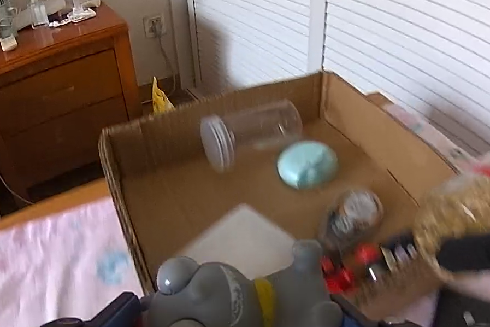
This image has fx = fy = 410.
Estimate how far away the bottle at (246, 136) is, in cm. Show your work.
True span ≈ 9.7 cm
Edge pixels: (203, 146), (301, 125)
Apparent span = √((301 - 203)² + (146 - 125)²) = 100 px
Distance = focal length · true span / apparent span = 410 · 9.7 / 100 = 39.8 cm
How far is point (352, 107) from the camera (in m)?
0.394
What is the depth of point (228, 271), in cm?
12.6
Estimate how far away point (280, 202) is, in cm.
35.5
